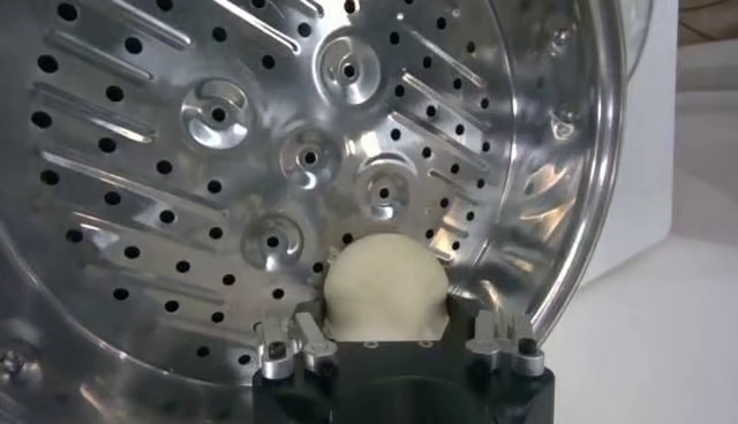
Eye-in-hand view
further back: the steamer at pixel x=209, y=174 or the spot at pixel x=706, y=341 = the spot at pixel x=706, y=341
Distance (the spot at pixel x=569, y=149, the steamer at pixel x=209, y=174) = 20.1 centimetres
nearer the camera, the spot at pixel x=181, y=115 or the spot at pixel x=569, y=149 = the spot at pixel x=181, y=115
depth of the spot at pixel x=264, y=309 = 22.6 centimetres
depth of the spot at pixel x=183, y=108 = 18.1 centimetres
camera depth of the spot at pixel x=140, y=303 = 19.7 centimetres
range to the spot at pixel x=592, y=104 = 20.1 centimetres
